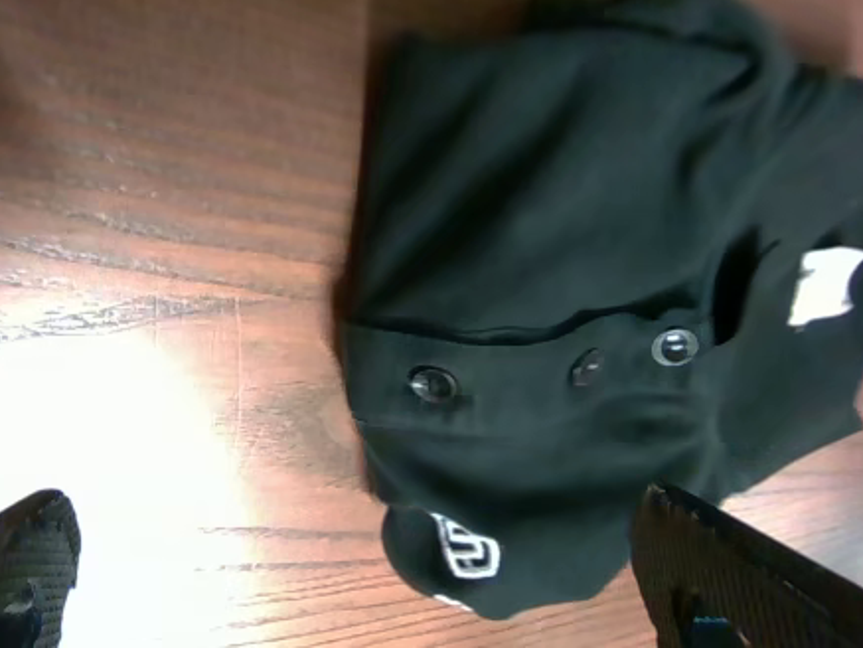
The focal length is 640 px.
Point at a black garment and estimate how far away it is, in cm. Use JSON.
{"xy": [617, 164], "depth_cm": 17.5}
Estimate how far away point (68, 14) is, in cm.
14.7
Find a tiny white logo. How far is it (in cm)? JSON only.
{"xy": [828, 265], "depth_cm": 25.1}
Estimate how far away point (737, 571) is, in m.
0.071
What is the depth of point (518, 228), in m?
0.169
